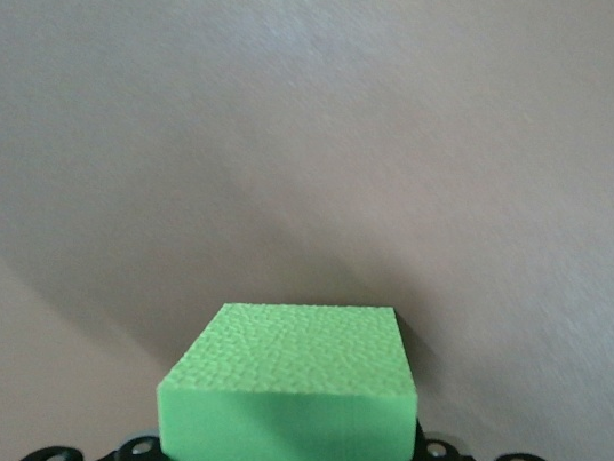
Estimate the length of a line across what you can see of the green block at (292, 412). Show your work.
Actual size ≈ 6.0 cm
Edges: (159, 412), (415, 412)
Apparent size = 415 - 159 = 256 px
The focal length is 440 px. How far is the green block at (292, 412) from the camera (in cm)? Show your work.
Distance = focal length · actual size / apparent size = 440 · 6.0 / 256 = 10.3 cm
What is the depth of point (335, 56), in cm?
14.9
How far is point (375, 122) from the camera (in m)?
0.151
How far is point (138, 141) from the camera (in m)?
0.165
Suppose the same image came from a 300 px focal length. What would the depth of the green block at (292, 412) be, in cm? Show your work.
Distance = focal length · actual size / apparent size = 300 · 6.0 / 256 = 7.0 cm
